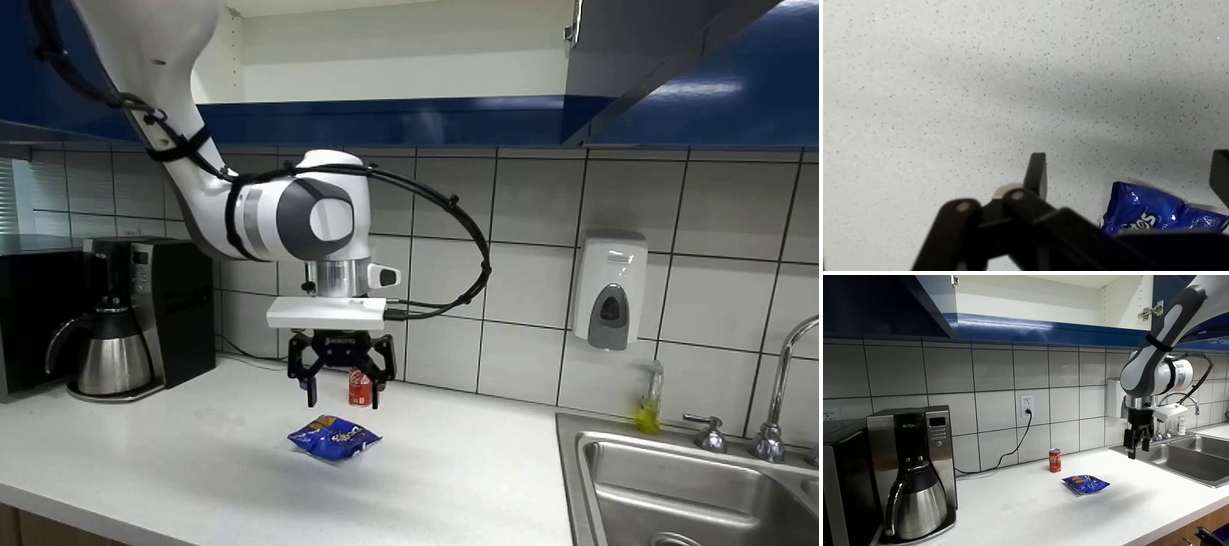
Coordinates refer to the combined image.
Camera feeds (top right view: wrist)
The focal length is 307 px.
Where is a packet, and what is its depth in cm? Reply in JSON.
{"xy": [1152, 207], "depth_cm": 34.5}
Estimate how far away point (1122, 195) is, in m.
0.346
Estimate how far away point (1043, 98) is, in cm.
33.6
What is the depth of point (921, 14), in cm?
31.0
